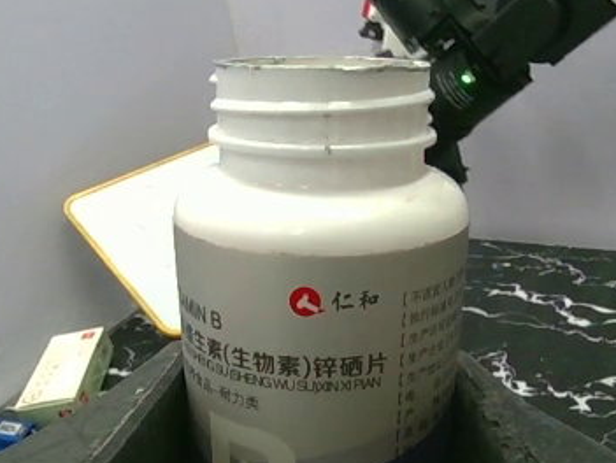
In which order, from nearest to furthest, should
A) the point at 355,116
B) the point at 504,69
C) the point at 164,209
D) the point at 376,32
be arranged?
the point at 355,116
the point at 504,69
the point at 376,32
the point at 164,209

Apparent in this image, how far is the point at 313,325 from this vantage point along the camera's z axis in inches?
3.95

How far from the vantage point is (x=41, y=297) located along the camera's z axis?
0.731 meters

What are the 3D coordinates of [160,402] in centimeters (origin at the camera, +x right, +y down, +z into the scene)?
(-2.4, 2.8, 11.3)

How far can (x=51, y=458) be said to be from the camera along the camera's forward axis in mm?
86

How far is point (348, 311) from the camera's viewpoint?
0.328 feet

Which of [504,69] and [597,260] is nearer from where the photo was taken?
[504,69]

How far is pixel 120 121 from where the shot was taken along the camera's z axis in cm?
79.9

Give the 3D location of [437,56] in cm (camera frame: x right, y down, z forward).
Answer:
(9.0, -12.0, 48.3)

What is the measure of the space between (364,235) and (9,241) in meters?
0.677

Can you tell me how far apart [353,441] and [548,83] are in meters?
0.682

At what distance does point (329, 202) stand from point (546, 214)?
2.382ft

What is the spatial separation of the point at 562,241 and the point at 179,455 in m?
0.724

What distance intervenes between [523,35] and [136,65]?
0.516 m

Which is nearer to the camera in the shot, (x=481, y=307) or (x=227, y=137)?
(x=227, y=137)

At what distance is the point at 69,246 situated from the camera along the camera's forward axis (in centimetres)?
75.6

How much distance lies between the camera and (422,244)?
10.2cm

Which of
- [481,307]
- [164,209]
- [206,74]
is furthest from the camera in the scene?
[206,74]

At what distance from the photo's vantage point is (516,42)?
0.420 metres

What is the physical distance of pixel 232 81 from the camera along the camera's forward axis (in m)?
0.102

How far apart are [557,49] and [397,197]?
358 mm

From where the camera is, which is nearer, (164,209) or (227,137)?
(227,137)

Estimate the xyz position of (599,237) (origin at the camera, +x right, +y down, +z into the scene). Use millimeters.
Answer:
(321, 7, 748)
